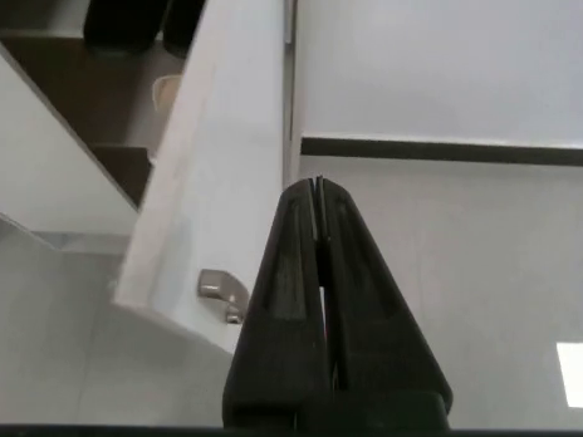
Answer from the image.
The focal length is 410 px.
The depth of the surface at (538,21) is 700 mm.
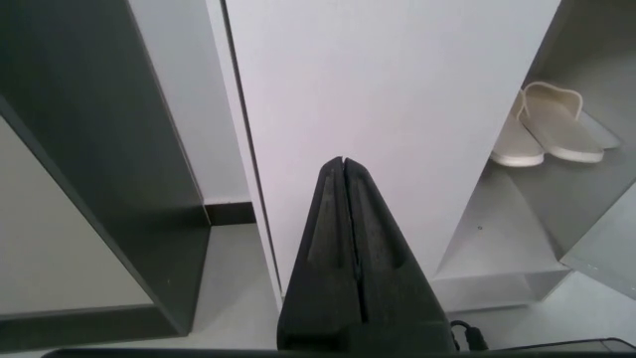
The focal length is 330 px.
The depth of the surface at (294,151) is 343 mm.
